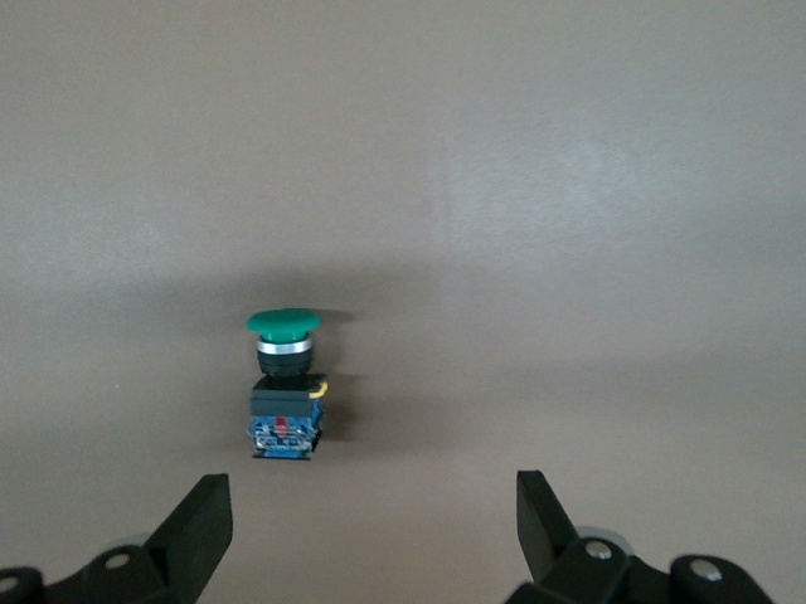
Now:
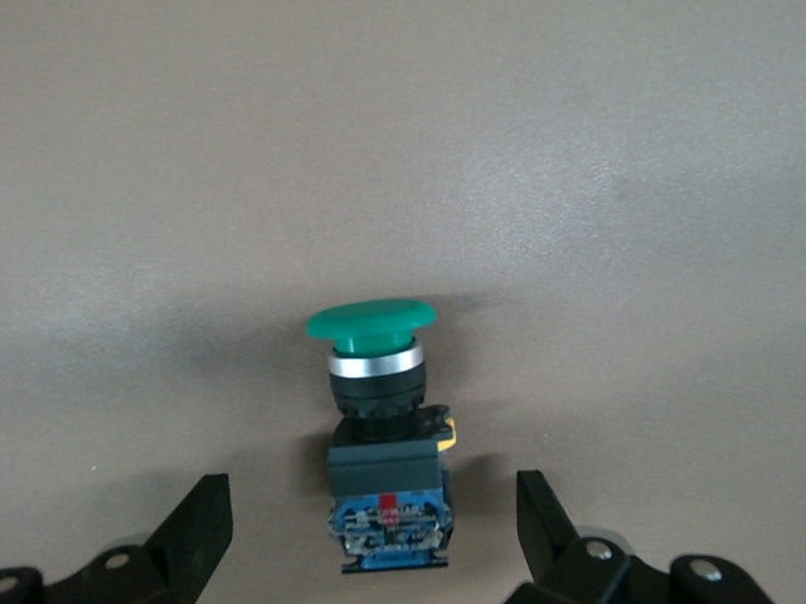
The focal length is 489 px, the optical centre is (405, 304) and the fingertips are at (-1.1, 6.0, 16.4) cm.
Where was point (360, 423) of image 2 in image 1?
[270, 378]
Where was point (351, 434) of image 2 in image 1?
[266, 384]
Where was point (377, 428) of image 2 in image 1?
[279, 382]
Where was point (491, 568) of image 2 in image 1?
[334, 465]
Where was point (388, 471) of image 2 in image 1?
[283, 405]
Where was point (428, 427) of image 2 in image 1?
[309, 384]
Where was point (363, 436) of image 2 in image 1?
[272, 385]
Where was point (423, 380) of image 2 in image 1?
[309, 358]
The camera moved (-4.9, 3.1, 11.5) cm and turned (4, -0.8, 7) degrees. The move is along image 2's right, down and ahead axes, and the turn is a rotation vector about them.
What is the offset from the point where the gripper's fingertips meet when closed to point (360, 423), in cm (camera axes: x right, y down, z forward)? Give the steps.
Same point in image 1: (270, 378)
Lens distortion: small
Corrected for the turn = (270, 378) rotated by (-4, 0.8, -7) degrees = (288, 429)
Parallax in x = 288 − 360 = -72 px
Pixels from centre = 288 − 405 = -117 px
Depth = (focal length × move right − pixels from centre × move ahead) ÷ parallax = (489 × (-4.9) − (-117) × 11.5) ÷ (-72) = (-2396.1 − (-1345.5)) ÷ (-72) = -1050.6 ÷ (-72) = 14.6 cm
Right of the camera = (x − centre x) × depth ÷ focal length = (360 − 405) × 14.6 ÷ 489 = -1.3 cm
Down from the camera = (y − centre y) × depth ÷ focal length = (423 − 304) × 14.6 ÷ 489 = 3.6 cm
From the fingertips = (right, down, depth) − fingertips = (-1.3, 3.6, 14.6) − (-1.1, 6.0, 16.4) = (-0.2, -2.4, -1.8) cm
Is that point where the fingertips would close? no
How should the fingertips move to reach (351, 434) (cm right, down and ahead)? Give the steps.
Same point in image 1: (266, 384)
Lens distortion: small
Corrected for the turn = (266, 384) rotated by (-4, 0.8, -7) degrees = (284, 435)
Parallax in x = 284 − 351 = -67 px
Pixels from centre = 284 − 405 = -121 px
Depth = (focal length × move right − pixels from centre × move ahead) ÷ parallax = (489 × (-4.9) − (-121) × 11.5) ÷ (-67) = (-2396.1 − (-1391.5)) ÷ (-67) = -1004.6 ÷ (-67) = 15.0 cm
Right of the camera = (x − centre x) × depth ÷ focal length = (351 − 405) × 15.0 ÷ 489 = -1.7 cm
Down from the camera = (y − centre y) × depth ÷ focal length = (434 − 304) × 15.0 ÷ 489 = 4.0 cm
From the fingertips = (right, down, depth) − fingertips = (-1.7, 4.0, 15.0) − (-1.1, 6.0, 16.4) = (-0.6, -2.0, -1.4) cm
Is that point where the fingertips would close? no
